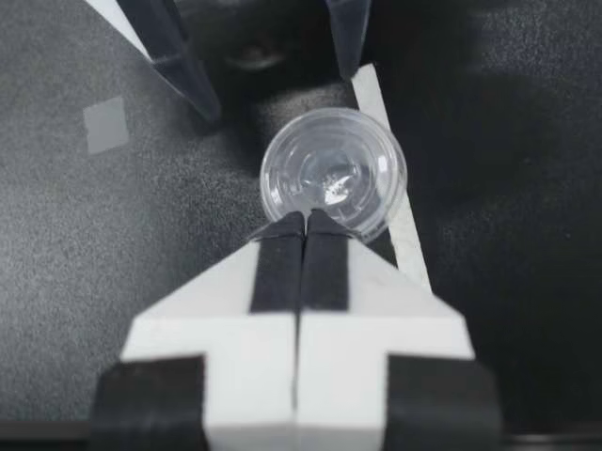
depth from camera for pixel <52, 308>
243mm
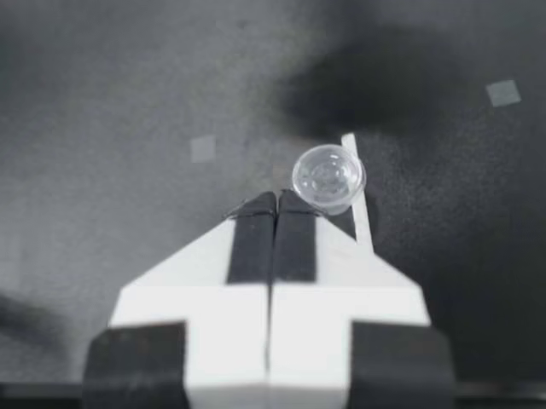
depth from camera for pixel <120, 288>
379mm
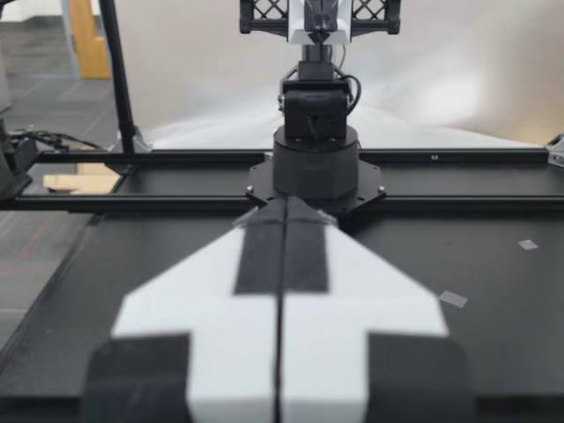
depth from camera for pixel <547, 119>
1045mm
